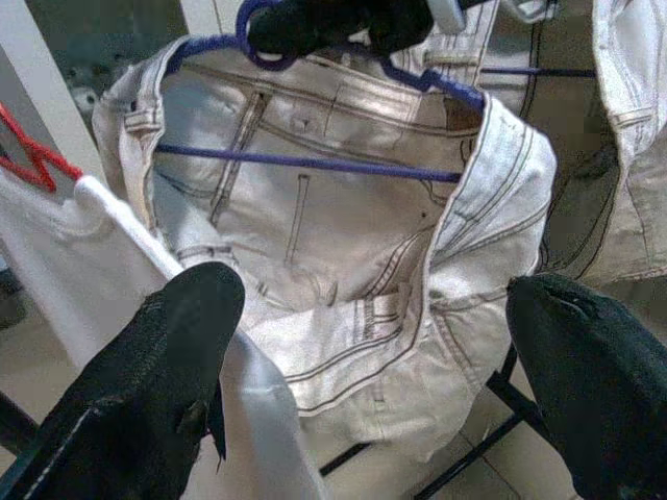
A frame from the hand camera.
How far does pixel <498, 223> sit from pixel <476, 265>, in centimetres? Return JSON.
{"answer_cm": 3.4}
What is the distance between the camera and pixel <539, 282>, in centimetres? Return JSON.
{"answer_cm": 9.0}
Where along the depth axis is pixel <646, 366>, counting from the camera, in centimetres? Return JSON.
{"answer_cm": 6.2}
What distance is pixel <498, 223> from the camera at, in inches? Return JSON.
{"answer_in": 10.3}
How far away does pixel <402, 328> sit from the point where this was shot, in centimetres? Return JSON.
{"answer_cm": 26.9}
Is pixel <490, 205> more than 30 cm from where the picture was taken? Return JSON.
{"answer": false}
